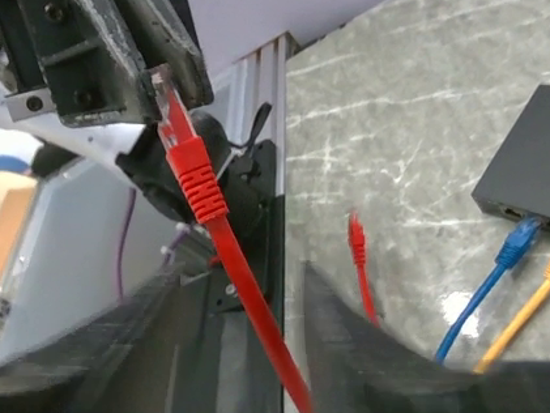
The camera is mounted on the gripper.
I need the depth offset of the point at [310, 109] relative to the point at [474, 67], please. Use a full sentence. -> Along the depth axis, the point at [310, 109] lies beyond the point at [474, 67] by 11.5 centimeters.
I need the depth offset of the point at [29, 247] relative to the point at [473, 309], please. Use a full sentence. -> Along the depth axis, the point at [29, 247] lies beyond the point at [473, 309] by 50.6 centimeters.
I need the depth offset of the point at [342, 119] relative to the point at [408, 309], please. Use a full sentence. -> Along the depth axis, the point at [342, 119] lies beyond the point at [408, 309] by 15.7 centimeters.
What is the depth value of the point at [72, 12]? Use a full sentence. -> In camera coordinates, the point at [72, 12] has a depth of 17.9 centimeters.
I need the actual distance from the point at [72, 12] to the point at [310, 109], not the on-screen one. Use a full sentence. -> The 3D distance between the point at [72, 12] and the point at [310, 109] comes to 41.5 centimeters.
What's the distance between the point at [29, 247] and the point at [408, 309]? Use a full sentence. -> The vector from the point at [29, 247] to the point at [408, 309] has a length of 68.2 centimeters.
